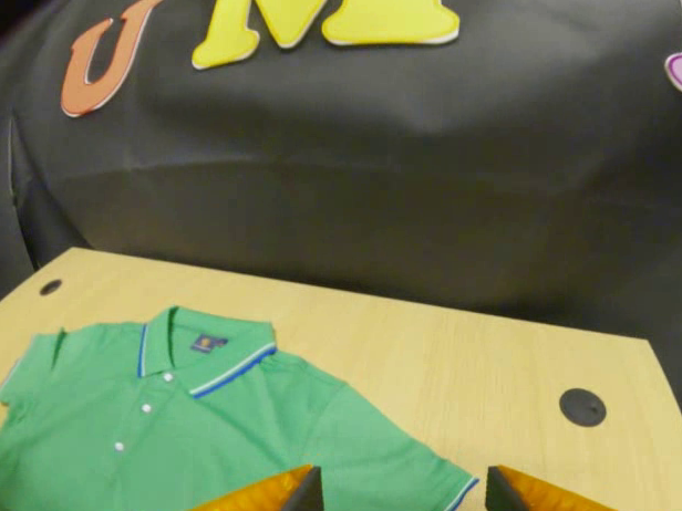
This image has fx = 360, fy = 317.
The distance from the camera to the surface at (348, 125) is 38.4 cm.
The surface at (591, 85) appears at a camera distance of 25.7 cm.
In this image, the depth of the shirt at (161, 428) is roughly 26.0 cm.
